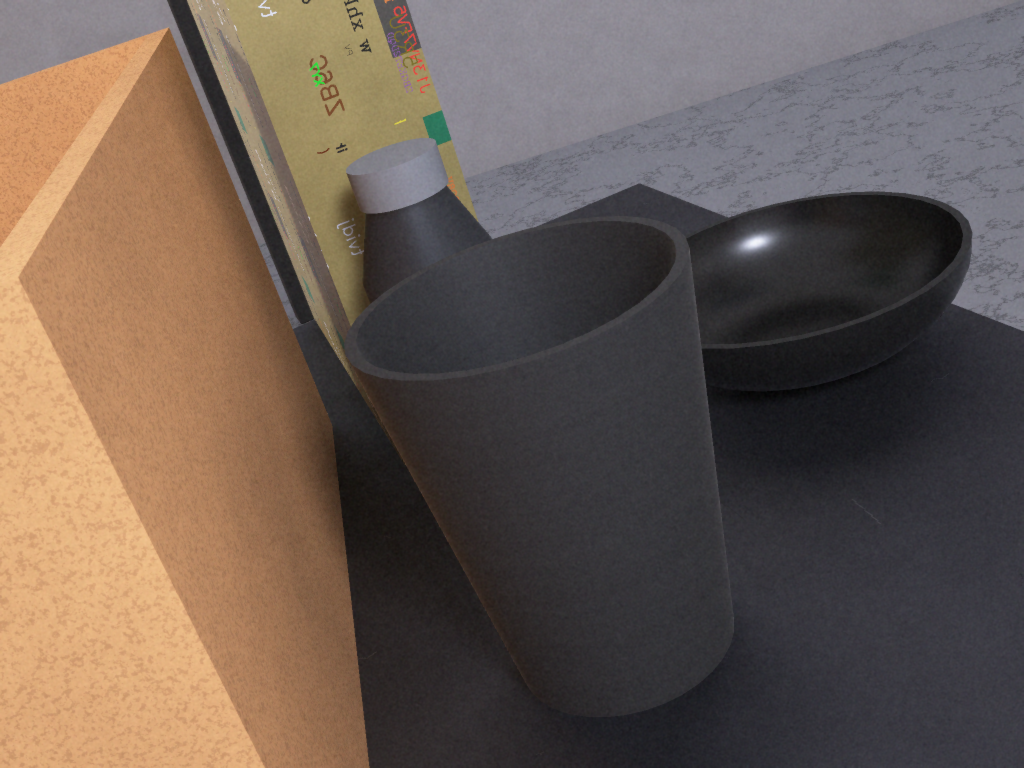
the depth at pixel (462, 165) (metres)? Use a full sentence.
The camera is separated from pixel (462, 165) by 3.974 metres.
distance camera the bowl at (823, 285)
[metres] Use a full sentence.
From where the picture was taken, the bowl at (823, 285) is about 0.490 metres away.
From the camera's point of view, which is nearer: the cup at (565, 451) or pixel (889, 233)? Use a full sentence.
Between the cup at (565, 451) and pixel (889, 233), the lens is nearest to the cup at (565, 451).
